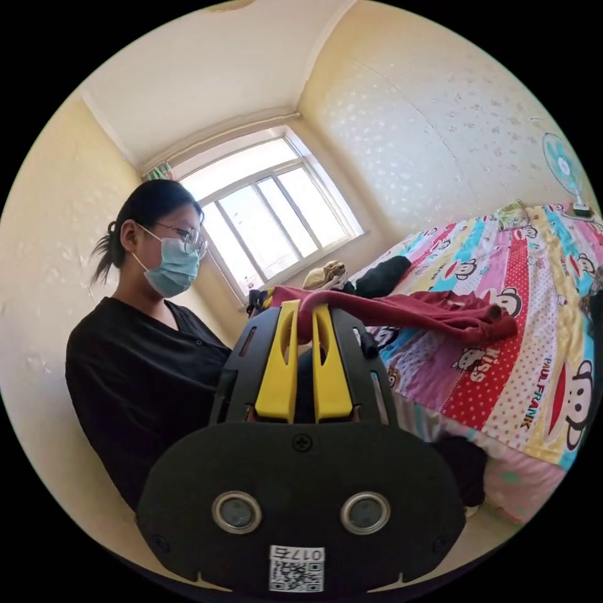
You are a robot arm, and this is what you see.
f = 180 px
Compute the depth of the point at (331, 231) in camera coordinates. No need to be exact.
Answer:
222 centimeters
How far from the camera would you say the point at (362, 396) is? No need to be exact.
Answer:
6 centimeters
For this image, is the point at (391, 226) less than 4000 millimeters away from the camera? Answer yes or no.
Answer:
Yes
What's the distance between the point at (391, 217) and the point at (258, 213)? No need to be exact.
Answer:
167 centimeters
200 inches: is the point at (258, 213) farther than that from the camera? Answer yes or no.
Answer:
No
